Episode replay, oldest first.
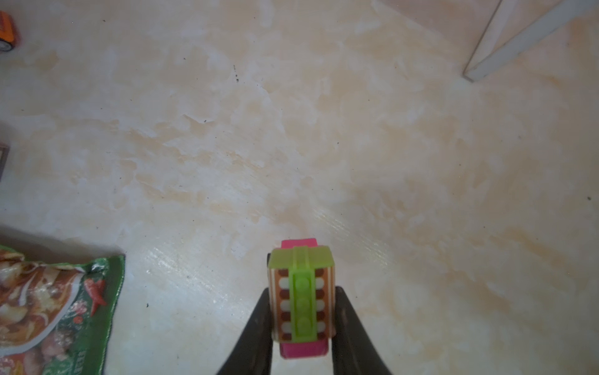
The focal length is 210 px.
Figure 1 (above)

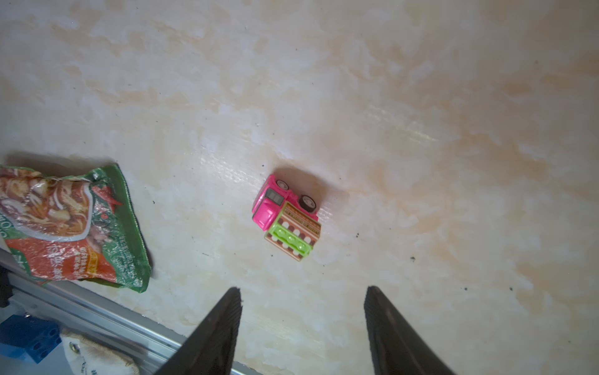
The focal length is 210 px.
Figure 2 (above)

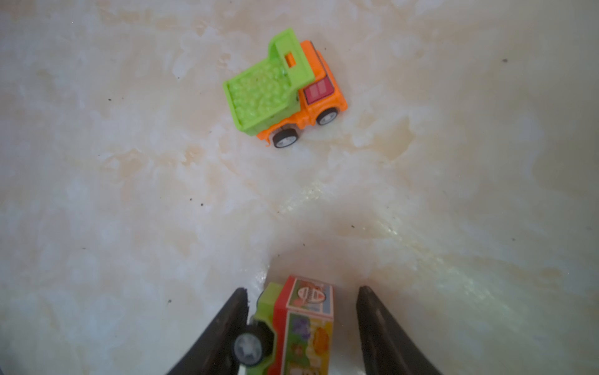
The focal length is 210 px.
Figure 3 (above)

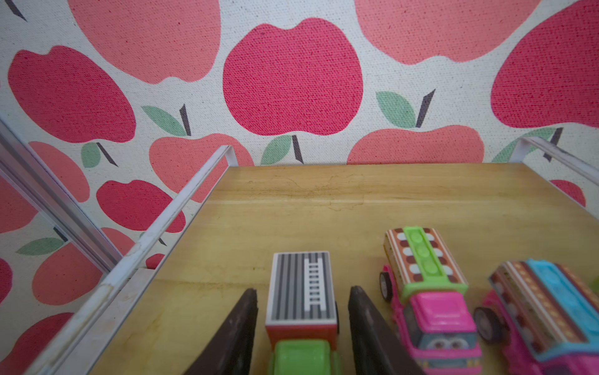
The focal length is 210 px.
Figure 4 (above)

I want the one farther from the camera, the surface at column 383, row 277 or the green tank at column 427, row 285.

In terms of distance to the camera, between the surface at column 383, row 277 and the green tank at column 427, row 285 the larger belongs to the surface at column 383, row 277.

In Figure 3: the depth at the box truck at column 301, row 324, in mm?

In camera coordinates, the box truck at column 301, row 324 has a depth of 78mm.

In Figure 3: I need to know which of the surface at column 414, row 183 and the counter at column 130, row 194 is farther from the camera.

Comparing how far the surface at column 414, row 183 and the counter at column 130, row 194 are from the camera, the farther is the counter at column 130, row 194.

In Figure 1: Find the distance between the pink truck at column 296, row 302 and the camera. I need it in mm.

From the lens, the pink truck at column 296, row 302 is about 77mm away.

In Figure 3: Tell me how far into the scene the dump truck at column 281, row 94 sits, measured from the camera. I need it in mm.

The distance between the lens and the dump truck at column 281, row 94 is 87mm.

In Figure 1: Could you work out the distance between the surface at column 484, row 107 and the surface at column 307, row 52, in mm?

The distance from the surface at column 484, row 107 to the surface at column 307, row 52 is 156mm.

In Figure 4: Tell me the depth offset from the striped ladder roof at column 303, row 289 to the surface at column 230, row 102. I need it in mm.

The surface at column 230, row 102 sits deeper in the scene than the striped ladder roof at column 303, row 289, by 213mm.

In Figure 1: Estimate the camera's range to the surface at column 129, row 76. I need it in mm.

From where the picture was taken, the surface at column 129, row 76 is about 177mm away.

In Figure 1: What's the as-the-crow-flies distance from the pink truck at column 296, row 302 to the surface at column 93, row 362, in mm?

The actual distance between the pink truck at column 296, row 302 and the surface at column 93, row 362 is close to 189mm.

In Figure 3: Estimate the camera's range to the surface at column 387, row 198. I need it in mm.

The surface at column 387, row 198 appears at a camera distance of 100mm.

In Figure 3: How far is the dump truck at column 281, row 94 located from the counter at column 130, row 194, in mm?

The actual distance between the dump truck at column 281, row 94 and the counter at column 130, row 194 is close to 122mm.

